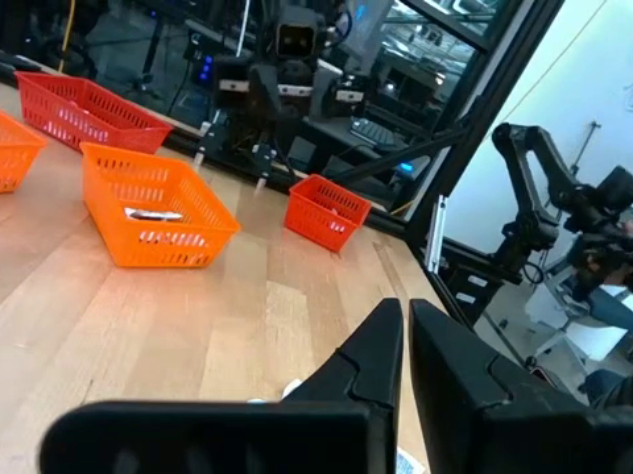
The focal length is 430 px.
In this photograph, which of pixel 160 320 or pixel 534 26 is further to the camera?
pixel 534 26

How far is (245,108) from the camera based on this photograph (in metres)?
0.55

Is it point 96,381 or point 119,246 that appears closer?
point 96,381

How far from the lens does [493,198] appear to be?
115.14 inches

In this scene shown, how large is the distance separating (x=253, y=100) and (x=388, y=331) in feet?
1.62

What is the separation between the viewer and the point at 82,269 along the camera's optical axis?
0.37m

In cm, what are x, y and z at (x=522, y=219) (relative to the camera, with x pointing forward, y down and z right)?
(84.7, -3.7, 42.7)

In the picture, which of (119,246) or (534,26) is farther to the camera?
(534,26)

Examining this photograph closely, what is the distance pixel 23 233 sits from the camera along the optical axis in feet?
1.26

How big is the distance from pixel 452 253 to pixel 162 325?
64.4 cm

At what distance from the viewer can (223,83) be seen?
0.53 m

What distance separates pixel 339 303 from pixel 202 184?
206 millimetres

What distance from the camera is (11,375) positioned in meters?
0.26

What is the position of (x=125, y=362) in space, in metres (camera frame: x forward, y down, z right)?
(0.300, 0.086, -0.128)

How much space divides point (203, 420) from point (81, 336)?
0.31 meters

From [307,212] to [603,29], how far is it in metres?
3.10

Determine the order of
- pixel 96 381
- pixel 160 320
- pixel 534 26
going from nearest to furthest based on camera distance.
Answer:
pixel 96 381 < pixel 160 320 < pixel 534 26

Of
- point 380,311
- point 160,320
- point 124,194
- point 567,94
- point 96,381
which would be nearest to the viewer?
point 380,311

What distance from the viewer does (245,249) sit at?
52.8 centimetres

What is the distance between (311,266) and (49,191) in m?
0.30

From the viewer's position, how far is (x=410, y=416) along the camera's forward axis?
0.38 m

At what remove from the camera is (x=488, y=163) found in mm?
2891

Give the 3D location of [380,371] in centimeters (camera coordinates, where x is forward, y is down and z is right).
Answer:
(6.6, 2.1, 1.0)
